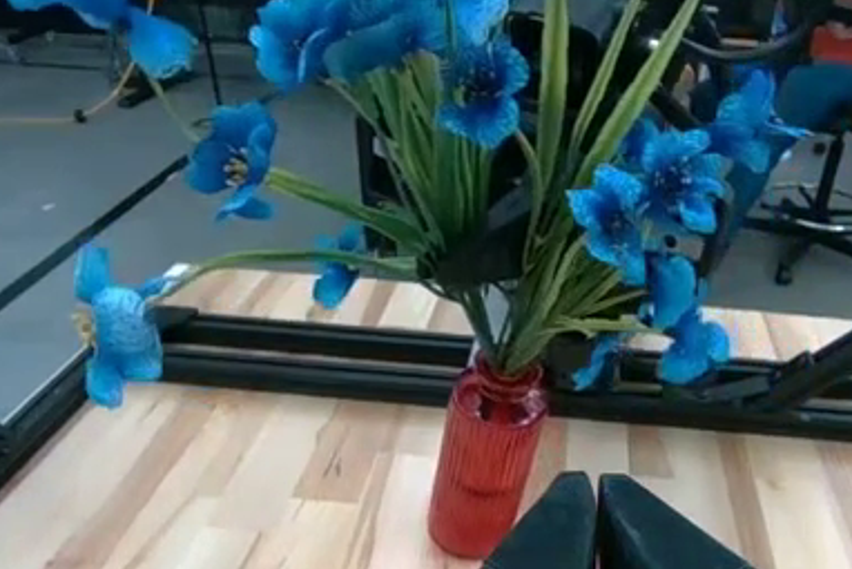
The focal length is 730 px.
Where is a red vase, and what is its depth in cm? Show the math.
Position in the image: (498, 411)
Edges: (440, 451), (532, 467)
Size in pixels = sqrt((532 - 440)**2 + (467 - 451)**2) = 93 px
Actual size ~ 5.3 cm
Depth = focal length * actual size / size in pixels = 730 * 5.3 / 93 = 41.6 cm
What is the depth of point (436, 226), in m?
0.272
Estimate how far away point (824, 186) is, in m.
2.710
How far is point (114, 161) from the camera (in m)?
3.115
